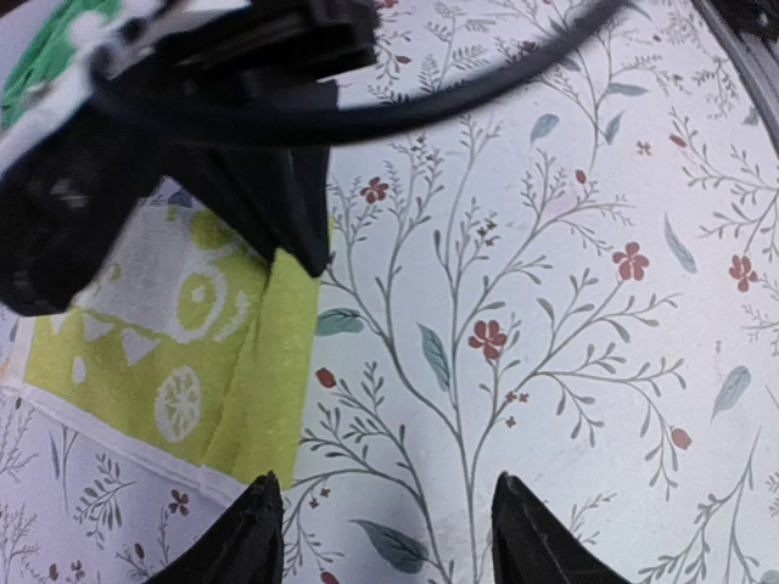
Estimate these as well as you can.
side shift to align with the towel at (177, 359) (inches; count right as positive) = -3.8
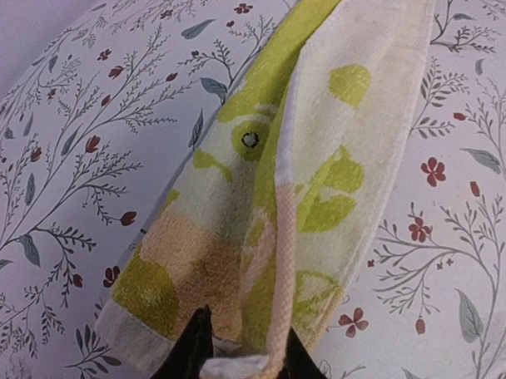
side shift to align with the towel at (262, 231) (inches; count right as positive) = 0.4
